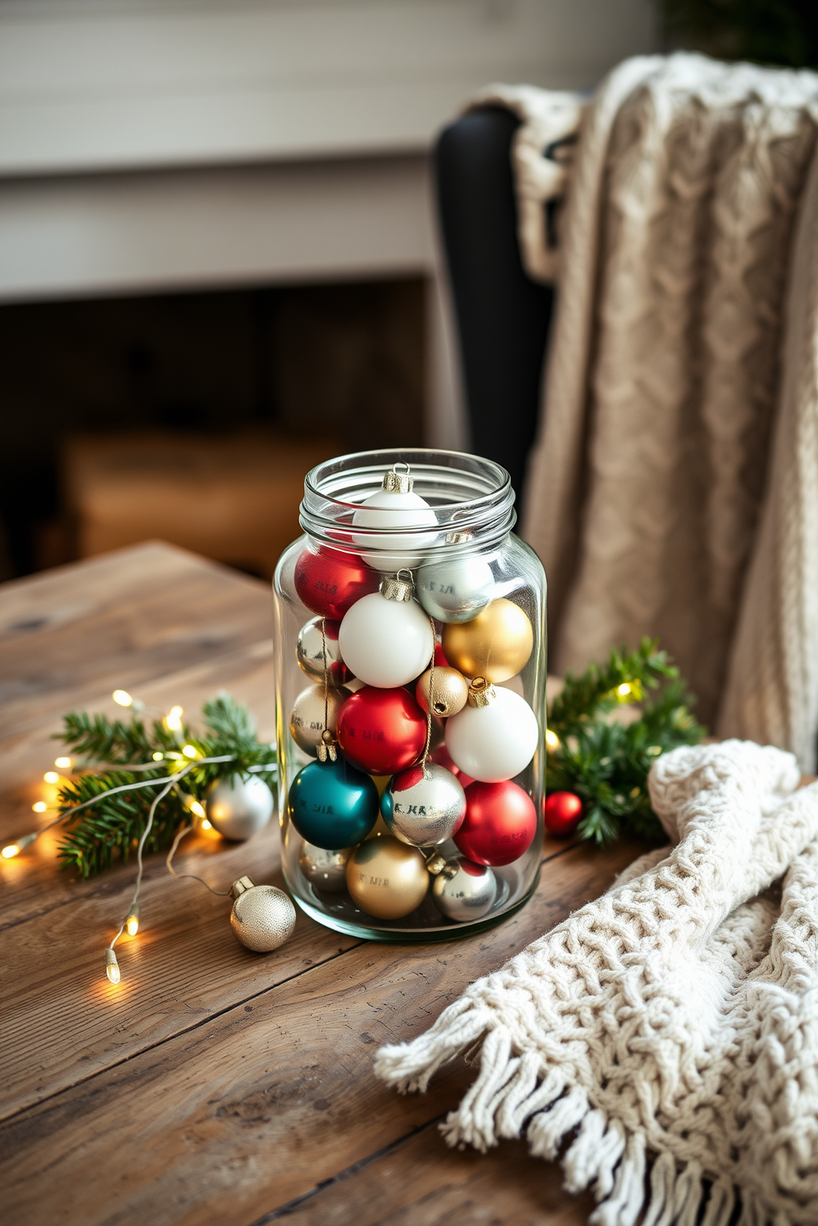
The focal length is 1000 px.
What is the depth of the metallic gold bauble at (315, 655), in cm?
51.3
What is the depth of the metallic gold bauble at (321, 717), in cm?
51.6
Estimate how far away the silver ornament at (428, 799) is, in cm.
48.8
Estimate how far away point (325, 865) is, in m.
0.541
